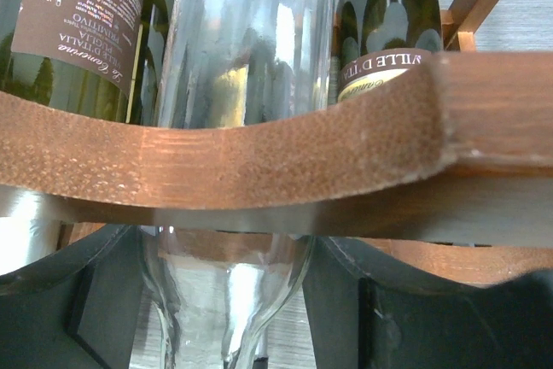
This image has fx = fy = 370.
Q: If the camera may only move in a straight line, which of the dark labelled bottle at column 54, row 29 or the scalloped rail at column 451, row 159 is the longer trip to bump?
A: the dark labelled bottle
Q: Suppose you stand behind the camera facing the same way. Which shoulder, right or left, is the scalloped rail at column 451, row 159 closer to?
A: right
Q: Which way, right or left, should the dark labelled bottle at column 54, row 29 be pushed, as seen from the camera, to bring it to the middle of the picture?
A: right
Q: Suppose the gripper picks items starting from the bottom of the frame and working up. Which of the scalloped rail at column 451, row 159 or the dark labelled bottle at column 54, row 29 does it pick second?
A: the dark labelled bottle
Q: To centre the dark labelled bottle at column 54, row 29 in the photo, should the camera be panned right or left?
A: left
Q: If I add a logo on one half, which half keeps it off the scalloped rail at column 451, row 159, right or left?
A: left
